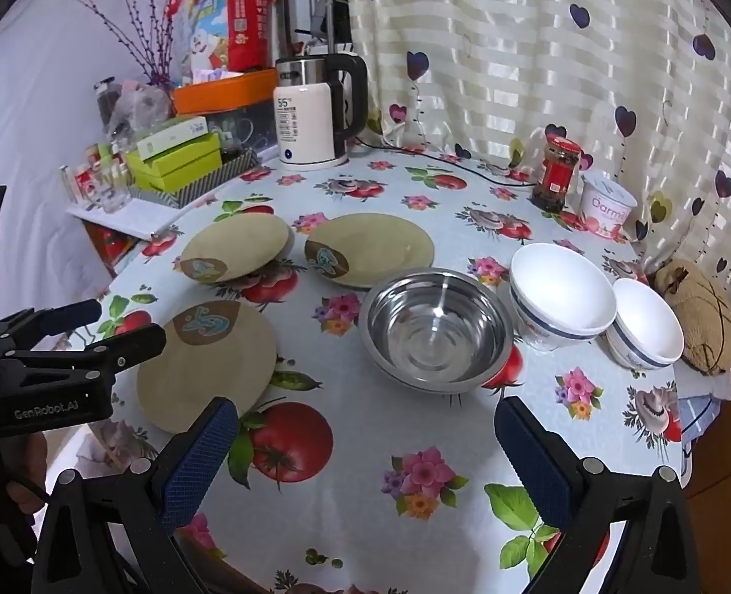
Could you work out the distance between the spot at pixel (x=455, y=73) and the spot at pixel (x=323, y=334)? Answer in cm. The segment joining the spot at pixel (x=455, y=73) and the spot at pixel (x=323, y=334) has a length of 53.7 centimeters.
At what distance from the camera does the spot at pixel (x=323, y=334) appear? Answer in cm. The distance from the camera to the spot at pixel (x=323, y=334) is 28.6 centimeters.
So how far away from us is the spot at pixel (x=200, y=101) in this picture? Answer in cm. The range from the camera to the spot at pixel (x=200, y=101) is 55.8 centimeters.
